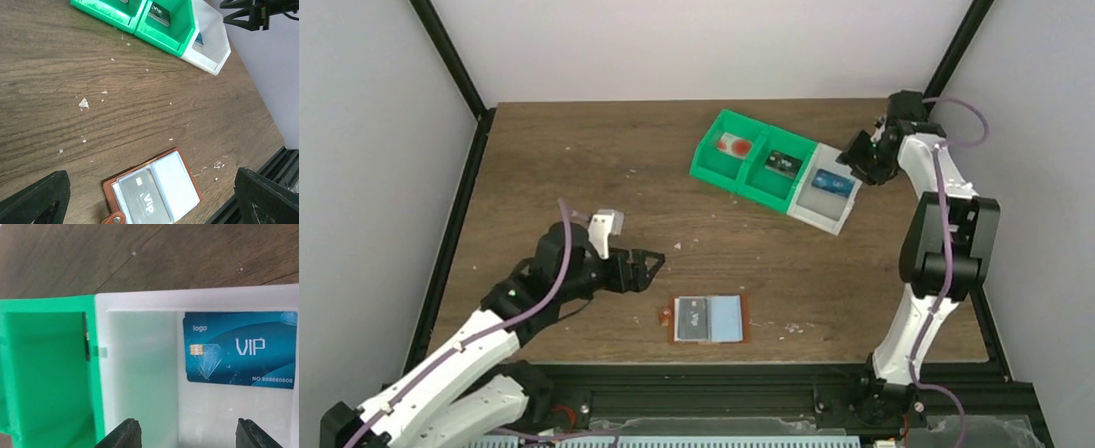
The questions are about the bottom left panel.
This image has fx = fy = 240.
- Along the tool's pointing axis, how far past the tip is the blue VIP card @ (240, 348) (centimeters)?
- About 8.9 cm
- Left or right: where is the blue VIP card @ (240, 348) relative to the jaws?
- Right
